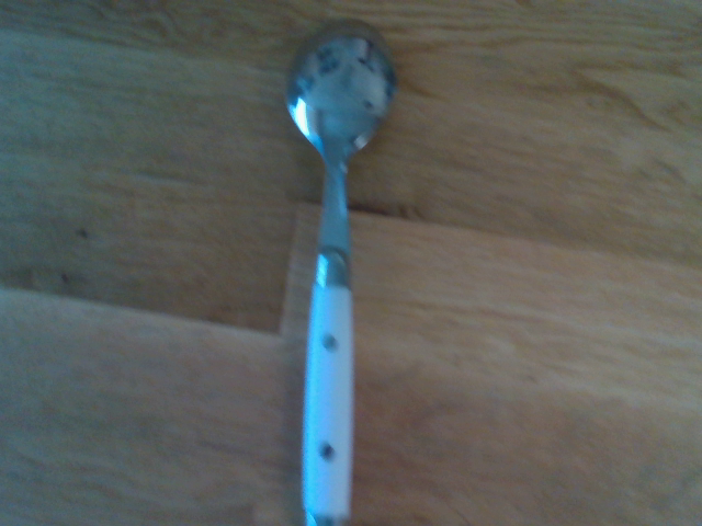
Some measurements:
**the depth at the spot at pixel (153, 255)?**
Depth: 27.3 cm.

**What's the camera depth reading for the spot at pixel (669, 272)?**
Depth: 26.7 cm.

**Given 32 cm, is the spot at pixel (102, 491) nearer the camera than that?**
yes

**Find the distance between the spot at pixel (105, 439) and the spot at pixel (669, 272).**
roughly 23.1 cm

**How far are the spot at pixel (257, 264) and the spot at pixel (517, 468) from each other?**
Close to 12.9 cm.

